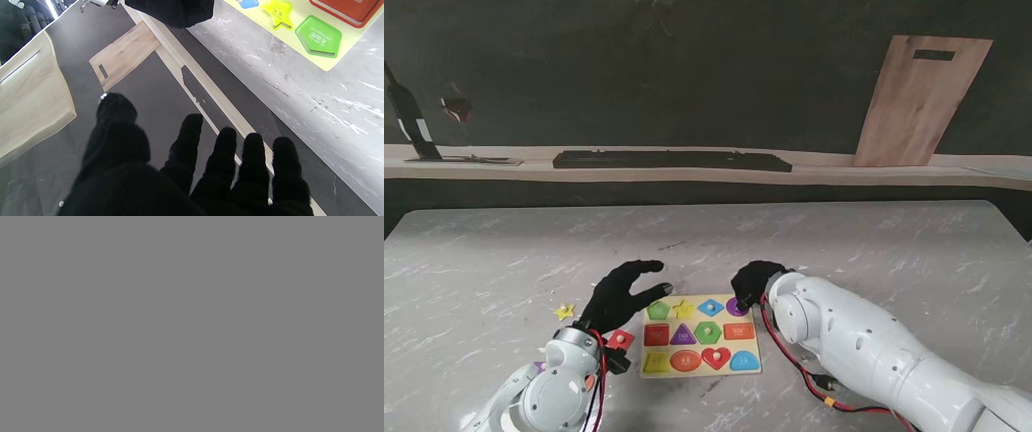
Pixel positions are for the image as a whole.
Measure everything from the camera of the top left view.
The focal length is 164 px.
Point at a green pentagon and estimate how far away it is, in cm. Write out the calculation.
Position in the image: (319, 37)
Edge pixels: (298, 26), (338, 50)
Apparent size = sqrt((338 - 298)**2 + (50 - 26)**2) = 47 px
Actual size ~ 4.6 cm
Distance = focal length * actual size / apparent size = 164 * 4.6 / 47 = 16.1 cm
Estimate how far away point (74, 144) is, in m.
0.585
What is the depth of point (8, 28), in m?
2.163
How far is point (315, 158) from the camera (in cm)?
41.1
